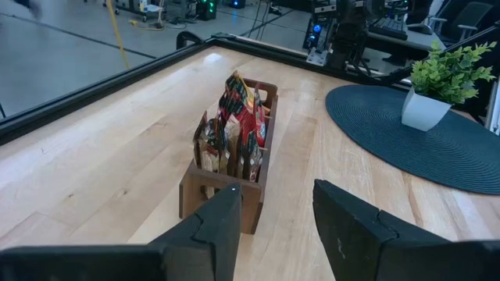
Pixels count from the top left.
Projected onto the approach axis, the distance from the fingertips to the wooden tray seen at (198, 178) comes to 0.103 m.
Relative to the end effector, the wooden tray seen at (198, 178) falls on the left.
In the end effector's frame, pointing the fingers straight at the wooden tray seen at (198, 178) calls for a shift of 0.058 m left and 0.051 m down.
